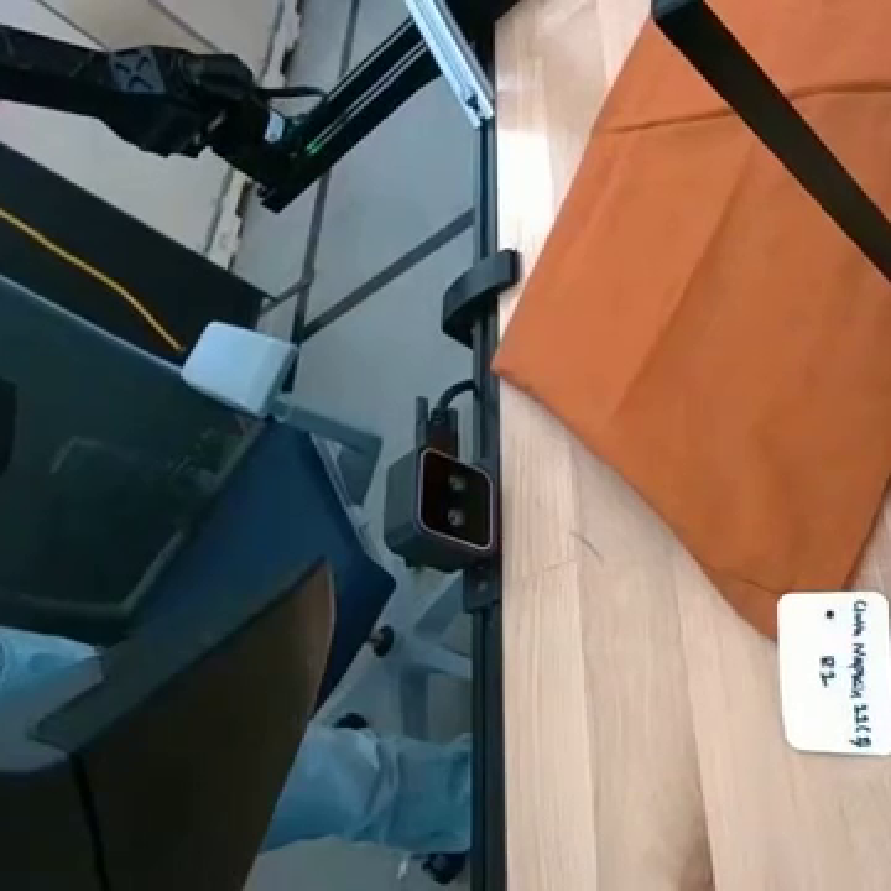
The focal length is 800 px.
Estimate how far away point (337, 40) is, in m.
3.82
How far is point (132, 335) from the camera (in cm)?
241.2
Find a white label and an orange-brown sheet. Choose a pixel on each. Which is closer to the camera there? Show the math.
White label: pixel (832, 627), depth ≈ 25.5 cm
Orange-brown sheet: pixel (718, 342), depth ≈ 33.4 cm
Depths: 25.5 < 33.4
Closer: white label
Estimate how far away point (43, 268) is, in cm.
224.6
